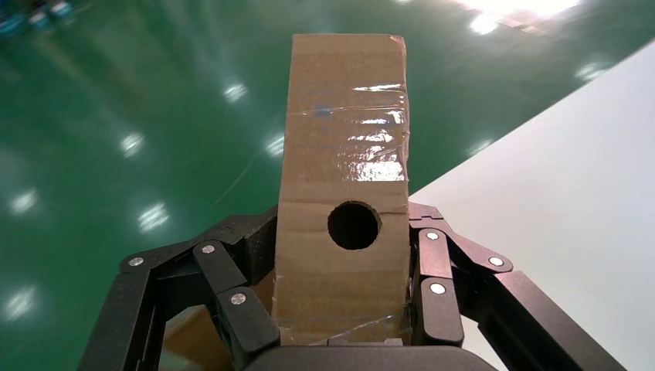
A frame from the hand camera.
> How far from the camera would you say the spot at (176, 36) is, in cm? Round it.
I'd estimate 98 centimetres.
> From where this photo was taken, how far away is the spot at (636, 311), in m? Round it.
Looks like 0.46 metres.
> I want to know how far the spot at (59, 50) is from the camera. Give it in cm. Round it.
I'd estimate 106 centimetres.
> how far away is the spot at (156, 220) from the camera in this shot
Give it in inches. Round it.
It's roughly 27 inches from the lens.
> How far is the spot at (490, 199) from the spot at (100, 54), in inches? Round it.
It's about 45 inches.
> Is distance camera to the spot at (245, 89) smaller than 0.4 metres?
Nope.
